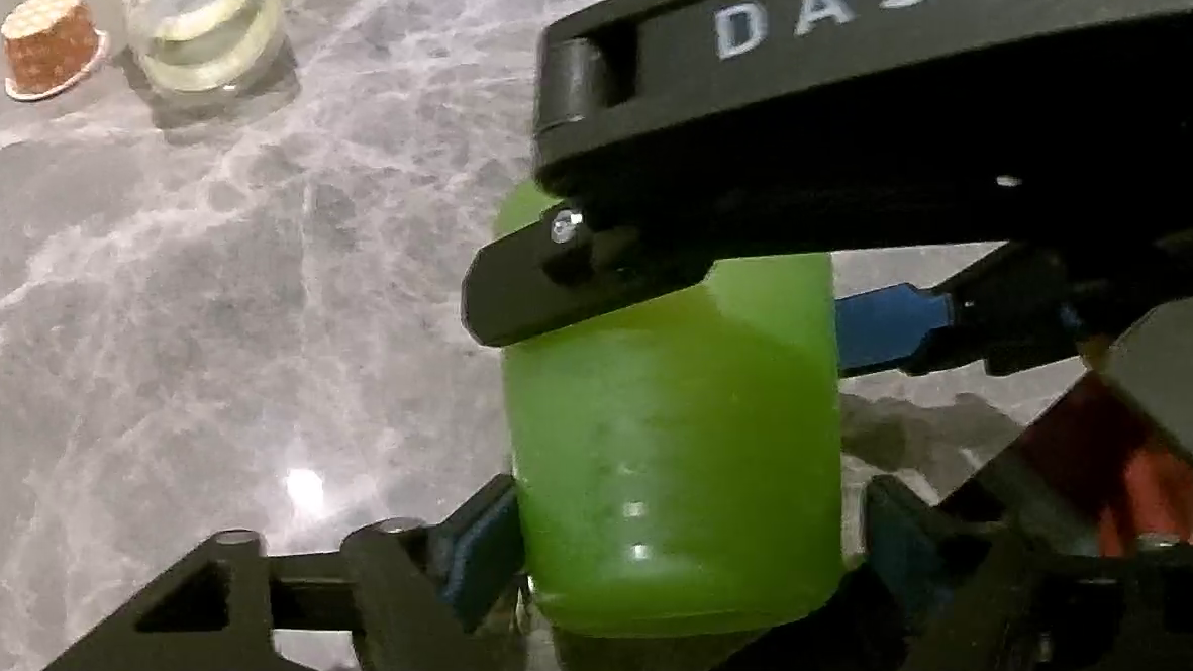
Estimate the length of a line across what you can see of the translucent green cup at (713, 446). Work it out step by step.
Physical size ≈ 5.6 cm
Endpoints: (514, 463), (838, 437)
Size in pixels = √((838 − 514)² + (463 − 437)²) = 325 px
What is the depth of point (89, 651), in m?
0.06
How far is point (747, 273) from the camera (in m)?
0.12
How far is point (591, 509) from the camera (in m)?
0.12
